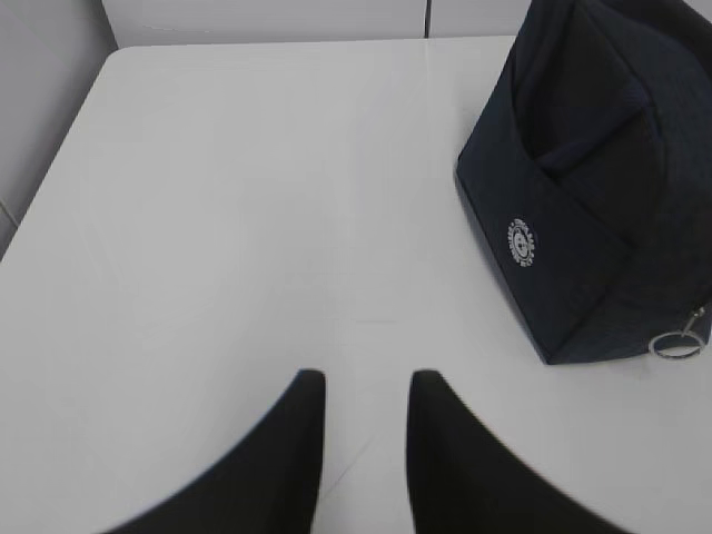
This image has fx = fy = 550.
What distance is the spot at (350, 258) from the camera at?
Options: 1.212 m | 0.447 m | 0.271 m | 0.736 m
0.447 m
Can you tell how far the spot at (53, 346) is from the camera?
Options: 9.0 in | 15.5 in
15.5 in
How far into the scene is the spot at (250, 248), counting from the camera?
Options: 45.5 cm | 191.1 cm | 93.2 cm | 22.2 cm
45.5 cm
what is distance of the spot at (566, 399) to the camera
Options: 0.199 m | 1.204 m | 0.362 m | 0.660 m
0.362 m
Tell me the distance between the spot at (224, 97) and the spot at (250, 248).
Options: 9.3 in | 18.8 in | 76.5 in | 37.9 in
9.3 in
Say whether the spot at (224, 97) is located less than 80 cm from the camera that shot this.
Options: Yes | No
Yes
